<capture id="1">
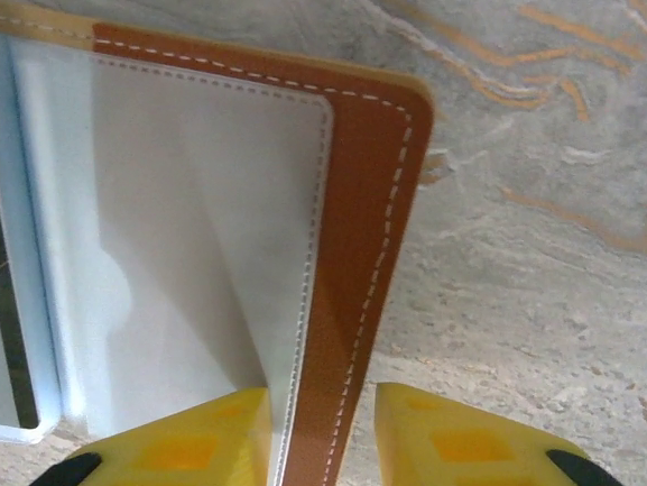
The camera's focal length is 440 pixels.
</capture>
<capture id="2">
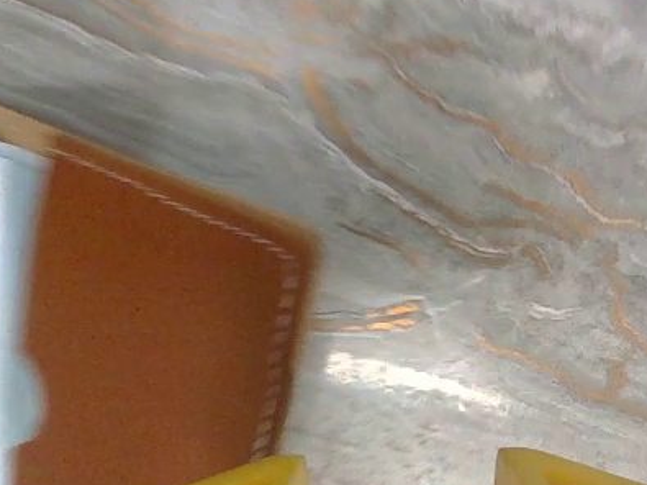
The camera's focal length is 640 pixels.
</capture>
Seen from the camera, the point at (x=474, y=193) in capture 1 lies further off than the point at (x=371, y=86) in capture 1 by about 2.5 cm.
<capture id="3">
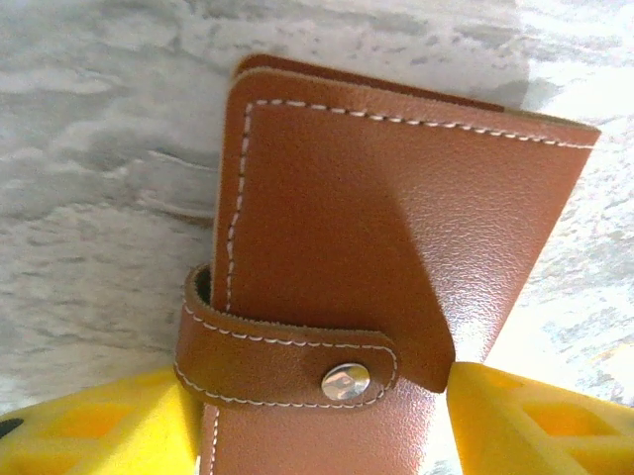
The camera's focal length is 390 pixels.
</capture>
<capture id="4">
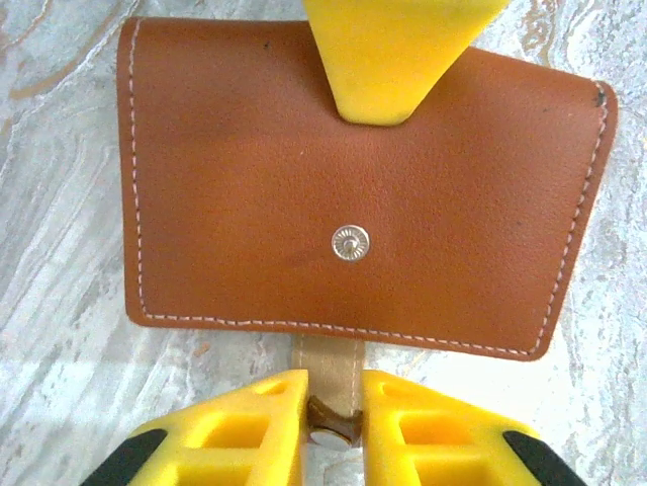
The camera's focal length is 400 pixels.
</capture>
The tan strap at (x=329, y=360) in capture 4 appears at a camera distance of 10.4 cm.
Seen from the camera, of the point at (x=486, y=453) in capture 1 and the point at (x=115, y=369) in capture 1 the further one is the point at (x=115, y=369) in capture 1.
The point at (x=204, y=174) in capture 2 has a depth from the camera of 12.7 cm.
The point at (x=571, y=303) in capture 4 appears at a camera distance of 12.7 cm.
